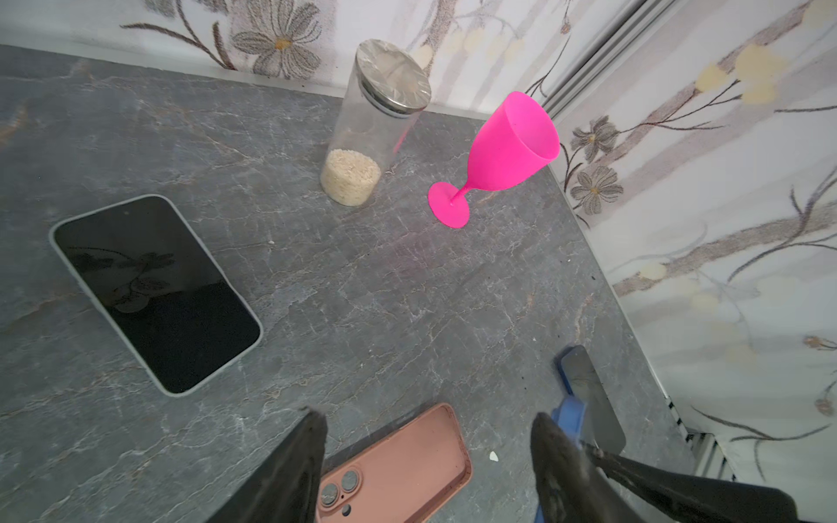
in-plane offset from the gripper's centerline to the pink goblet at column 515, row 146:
right by 9.3 cm and up by 5.0 cm
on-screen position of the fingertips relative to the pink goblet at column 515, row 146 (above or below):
below
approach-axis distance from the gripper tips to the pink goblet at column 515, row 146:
25.2 cm
